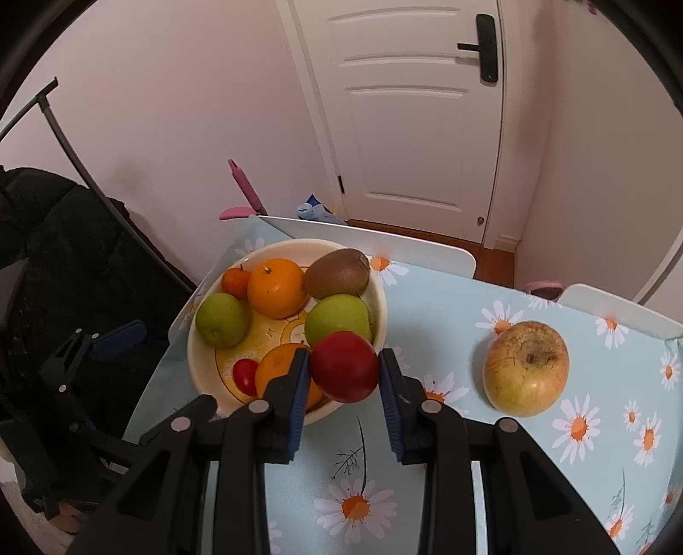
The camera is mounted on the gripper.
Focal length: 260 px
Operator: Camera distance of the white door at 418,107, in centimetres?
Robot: Approximately 78.9 cm.
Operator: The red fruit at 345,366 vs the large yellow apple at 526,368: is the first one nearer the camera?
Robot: Yes.
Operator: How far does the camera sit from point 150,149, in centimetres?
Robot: Approximately 46.0 cm.
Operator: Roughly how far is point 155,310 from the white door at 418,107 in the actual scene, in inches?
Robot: Approximately 41.4 in.
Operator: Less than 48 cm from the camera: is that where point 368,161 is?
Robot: No.
